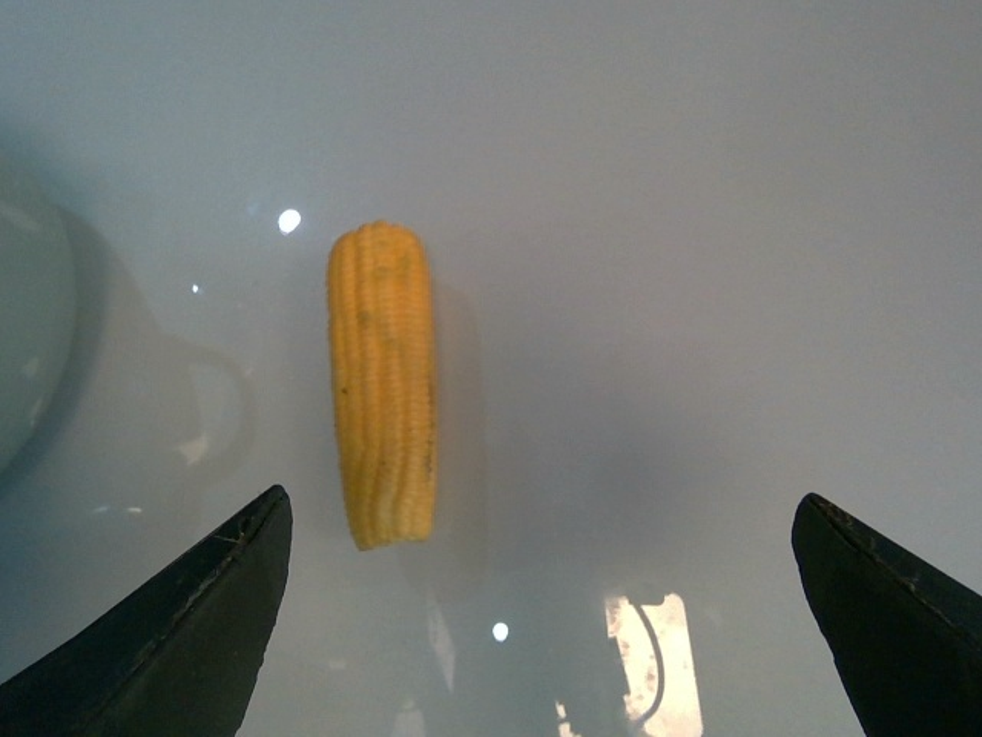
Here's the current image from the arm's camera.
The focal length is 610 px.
Prompt: Width of the corn greater than 3 cm? Yes or no?
Response: yes

Prompt: How much length does the corn have?
Response: 14.7 cm

Prompt: Along the viewing direction, how far away is the corn?
Response: 27.5 cm

